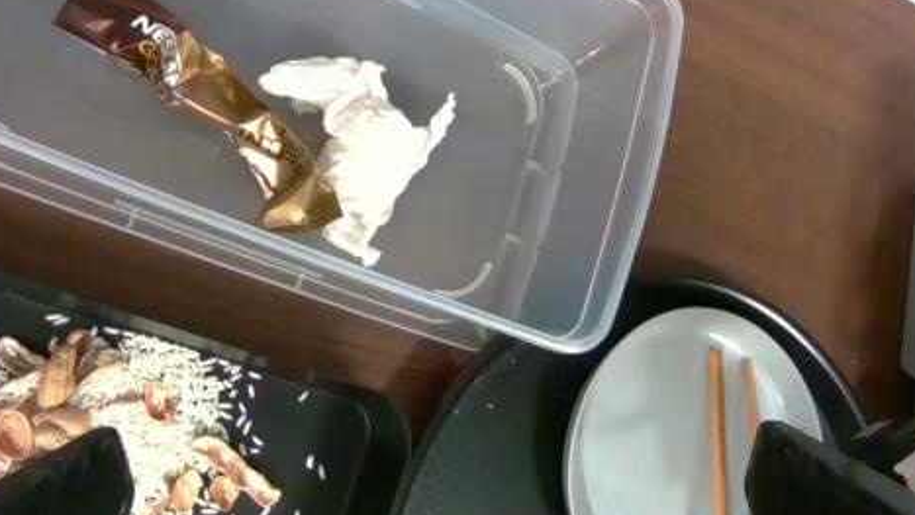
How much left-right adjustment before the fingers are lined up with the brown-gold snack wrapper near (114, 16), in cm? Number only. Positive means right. -14.3
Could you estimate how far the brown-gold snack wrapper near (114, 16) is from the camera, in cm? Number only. 27.5
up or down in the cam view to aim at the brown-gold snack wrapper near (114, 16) up
